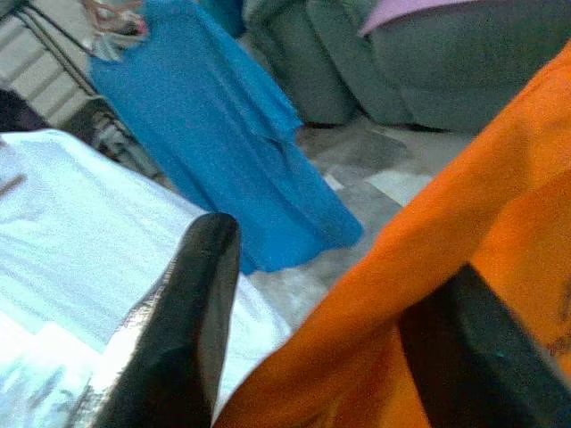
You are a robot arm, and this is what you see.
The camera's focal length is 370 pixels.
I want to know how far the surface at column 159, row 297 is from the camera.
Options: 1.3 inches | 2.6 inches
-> 2.6 inches
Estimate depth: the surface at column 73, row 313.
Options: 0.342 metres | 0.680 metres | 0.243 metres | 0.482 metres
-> 0.680 metres
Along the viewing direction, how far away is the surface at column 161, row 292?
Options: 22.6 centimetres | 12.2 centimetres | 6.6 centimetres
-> 6.6 centimetres
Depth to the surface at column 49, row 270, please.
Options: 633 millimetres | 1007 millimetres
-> 633 millimetres
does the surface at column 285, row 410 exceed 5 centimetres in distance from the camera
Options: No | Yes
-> Yes
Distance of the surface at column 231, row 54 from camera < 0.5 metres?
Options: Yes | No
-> No
